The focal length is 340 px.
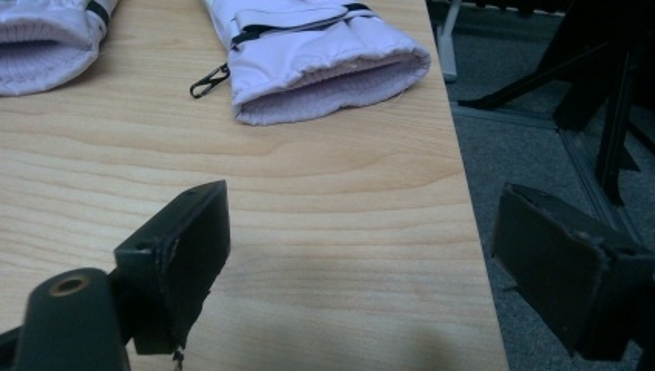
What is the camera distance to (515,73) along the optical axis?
1457 mm

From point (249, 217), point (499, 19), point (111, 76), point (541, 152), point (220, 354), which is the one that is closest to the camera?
point (220, 354)

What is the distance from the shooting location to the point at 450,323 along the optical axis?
0.386 feet

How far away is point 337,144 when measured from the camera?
0.177m

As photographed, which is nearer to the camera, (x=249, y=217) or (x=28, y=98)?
(x=249, y=217)

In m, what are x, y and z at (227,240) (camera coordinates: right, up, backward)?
(-0.028, -0.016, -0.094)

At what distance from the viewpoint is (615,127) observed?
0.964m

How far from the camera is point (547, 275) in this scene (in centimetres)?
7.2

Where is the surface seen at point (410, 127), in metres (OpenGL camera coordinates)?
(0.047, 0.032, -0.190)

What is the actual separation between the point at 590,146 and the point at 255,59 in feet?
4.444

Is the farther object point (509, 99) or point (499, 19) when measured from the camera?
point (499, 19)

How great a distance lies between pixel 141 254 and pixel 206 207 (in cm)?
2.2

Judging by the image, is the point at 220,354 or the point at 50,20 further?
the point at 50,20

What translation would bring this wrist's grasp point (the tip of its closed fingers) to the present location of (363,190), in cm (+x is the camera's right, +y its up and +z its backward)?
(0.8, 0.4, -4.4)

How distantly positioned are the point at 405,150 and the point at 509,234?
0.098 meters

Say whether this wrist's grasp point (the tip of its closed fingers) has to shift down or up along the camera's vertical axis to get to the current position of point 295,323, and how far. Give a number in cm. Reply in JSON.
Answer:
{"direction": "down", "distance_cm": 4.1}

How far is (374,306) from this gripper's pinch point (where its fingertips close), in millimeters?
39

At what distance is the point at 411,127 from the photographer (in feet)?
0.623

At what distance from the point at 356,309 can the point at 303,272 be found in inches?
0.94

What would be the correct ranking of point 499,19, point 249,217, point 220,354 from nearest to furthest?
point 220,354 < point 249,217 < point 499,19

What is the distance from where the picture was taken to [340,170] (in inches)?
6.49

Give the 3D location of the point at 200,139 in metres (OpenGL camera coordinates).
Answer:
(-0.066, 0.024, -0.175)

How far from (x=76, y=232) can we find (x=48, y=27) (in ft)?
0.402

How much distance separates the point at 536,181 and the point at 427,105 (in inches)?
39.53

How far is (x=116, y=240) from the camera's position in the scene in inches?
5.23

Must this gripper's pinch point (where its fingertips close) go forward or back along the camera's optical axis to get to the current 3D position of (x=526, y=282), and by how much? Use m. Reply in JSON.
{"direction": "back", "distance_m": 0.034}

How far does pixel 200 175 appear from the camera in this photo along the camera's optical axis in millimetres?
159
